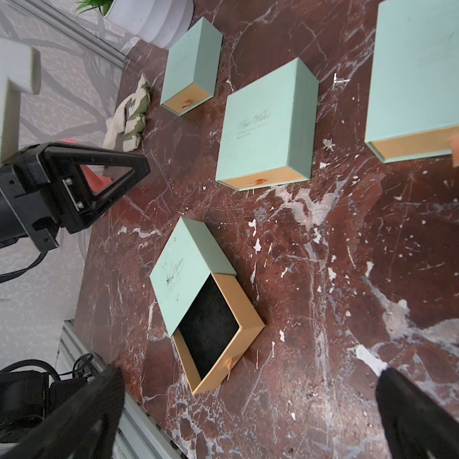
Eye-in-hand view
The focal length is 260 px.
Q1. What distance is the mint-green drawer-style jewelry box at pixel (x=184, y=270) from the camera at? Report lengths in cm. Use a full sentence.
A1. The mint-green drawer-style jewelry box at pixel (x=184, y=270) has a depth from the camera of 28.0 cm.

Q2. lateral delta fingertips to the mint-green drawer-style jewelry box at pixel (x=184, y=270)
Report lengths in cm. Use a full sentence.
A2. The sideways correction needed to align the end effector with the mint-green drawer-style jewelry box at pixel (x=184, y=270) is 7.0 cm left.

